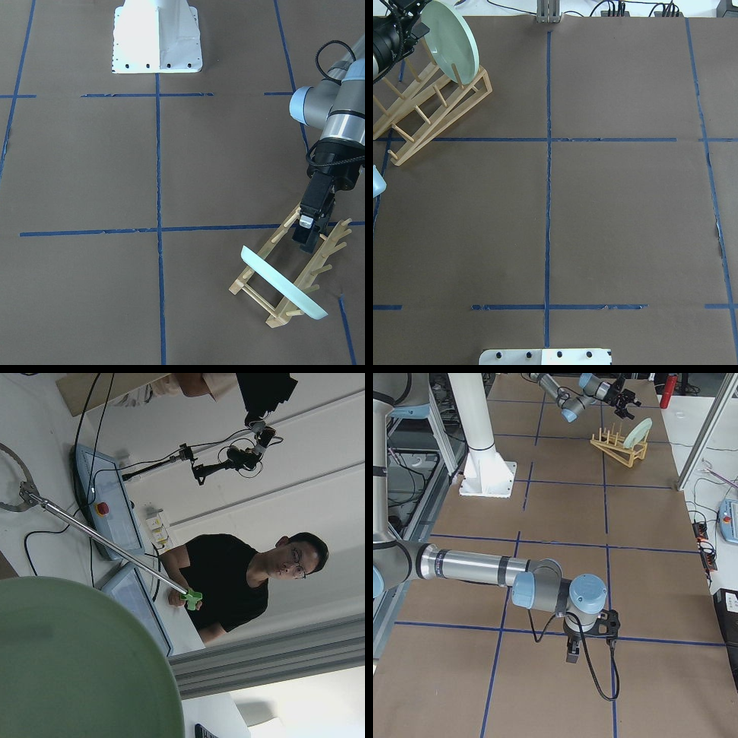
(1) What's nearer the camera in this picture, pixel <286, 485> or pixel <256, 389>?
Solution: pixel <256, 389>
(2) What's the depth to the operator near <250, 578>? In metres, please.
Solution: approx. 1.60 m
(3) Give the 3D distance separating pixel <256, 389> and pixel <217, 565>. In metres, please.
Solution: approx. 0.84 m
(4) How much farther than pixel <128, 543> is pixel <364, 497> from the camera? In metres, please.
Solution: approx. 1.39 m
